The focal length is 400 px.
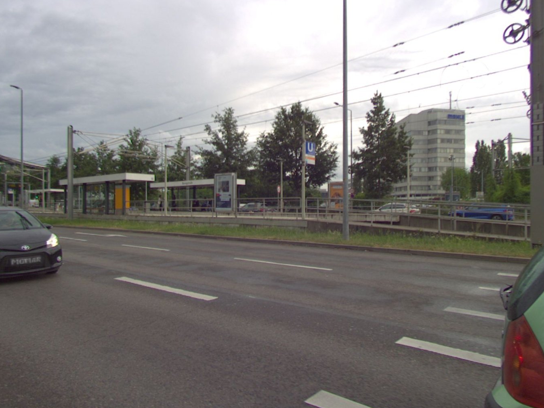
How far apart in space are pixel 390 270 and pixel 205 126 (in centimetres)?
4857

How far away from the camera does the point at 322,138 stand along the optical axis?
4742 cm

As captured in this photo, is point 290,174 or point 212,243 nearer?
point 212,243

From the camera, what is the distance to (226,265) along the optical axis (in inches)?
384

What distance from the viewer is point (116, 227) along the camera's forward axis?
2337 cm

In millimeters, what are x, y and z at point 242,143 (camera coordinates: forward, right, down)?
(53805, -3953, -7896)

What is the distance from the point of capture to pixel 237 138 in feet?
176

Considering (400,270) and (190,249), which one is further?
(190,249)

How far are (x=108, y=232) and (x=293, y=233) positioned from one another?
11.7 meters

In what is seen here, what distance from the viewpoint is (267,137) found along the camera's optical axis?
47.7m

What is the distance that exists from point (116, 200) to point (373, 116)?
2603cm

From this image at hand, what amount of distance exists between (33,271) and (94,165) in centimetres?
7267

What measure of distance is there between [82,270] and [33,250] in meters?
1.43

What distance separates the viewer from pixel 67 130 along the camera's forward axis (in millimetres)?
30330

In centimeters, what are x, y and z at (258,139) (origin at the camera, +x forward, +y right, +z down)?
(4670, -156, -729)

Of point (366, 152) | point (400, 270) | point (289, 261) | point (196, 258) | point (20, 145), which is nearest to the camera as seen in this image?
point (400, 270)

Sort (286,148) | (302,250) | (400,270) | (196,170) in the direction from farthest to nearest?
1. (196,170)
2. (286,148)
3. (302,250)
4. (400,270)

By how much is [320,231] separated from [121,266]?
27.3 ft

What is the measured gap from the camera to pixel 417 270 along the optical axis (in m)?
8.56

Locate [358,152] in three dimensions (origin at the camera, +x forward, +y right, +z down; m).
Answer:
(40.41, 8.73, -5.05)

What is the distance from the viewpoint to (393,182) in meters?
40.0

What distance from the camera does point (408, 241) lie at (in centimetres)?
1246

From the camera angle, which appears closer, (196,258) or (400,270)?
(400,270)
